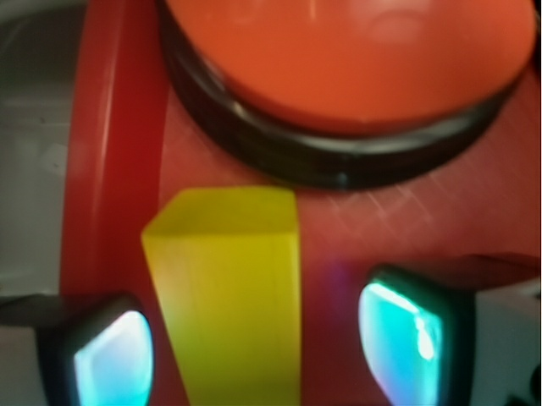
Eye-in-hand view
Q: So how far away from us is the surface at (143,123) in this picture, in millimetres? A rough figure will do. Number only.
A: 68
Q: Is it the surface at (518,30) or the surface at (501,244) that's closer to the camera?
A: surface at (518,30)
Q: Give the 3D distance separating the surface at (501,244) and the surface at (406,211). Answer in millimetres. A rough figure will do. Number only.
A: 27
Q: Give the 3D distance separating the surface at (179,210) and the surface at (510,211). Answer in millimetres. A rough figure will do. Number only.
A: 82
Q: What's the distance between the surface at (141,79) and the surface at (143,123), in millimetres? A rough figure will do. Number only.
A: 10
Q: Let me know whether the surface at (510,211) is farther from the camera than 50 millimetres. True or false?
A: True.
